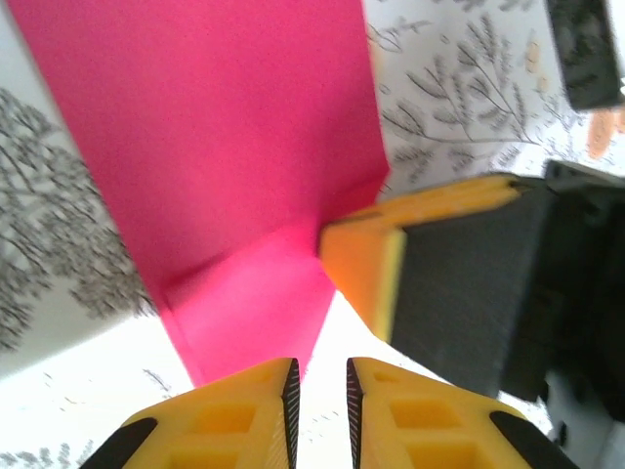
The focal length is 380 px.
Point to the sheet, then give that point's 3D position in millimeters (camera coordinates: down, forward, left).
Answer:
[226,147], at (-26, 110, 26)

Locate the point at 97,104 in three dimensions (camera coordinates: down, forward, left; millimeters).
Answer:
(-31, 90, 52)

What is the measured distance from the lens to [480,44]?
6.46 inches

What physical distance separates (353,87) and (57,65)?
0.281 ft

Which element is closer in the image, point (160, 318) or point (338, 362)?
point (160, 318)

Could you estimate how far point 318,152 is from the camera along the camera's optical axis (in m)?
0.128

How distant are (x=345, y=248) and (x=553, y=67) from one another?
6.71 inches

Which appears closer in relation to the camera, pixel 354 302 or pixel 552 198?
pixel 552 198

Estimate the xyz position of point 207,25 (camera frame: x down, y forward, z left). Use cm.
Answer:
(-5.5, 10.0, 2.9)

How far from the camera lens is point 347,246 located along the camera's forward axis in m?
0.120

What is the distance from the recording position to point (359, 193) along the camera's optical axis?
14.3 centimetres

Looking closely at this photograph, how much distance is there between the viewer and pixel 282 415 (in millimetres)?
64

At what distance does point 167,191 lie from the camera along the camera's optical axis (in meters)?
0.104

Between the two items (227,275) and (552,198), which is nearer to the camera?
(552,198)

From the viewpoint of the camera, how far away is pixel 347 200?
14.0cm

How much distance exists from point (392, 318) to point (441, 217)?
0.032 meters

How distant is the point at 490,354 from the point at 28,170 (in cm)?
12.4

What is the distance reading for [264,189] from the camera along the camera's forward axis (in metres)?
0.120
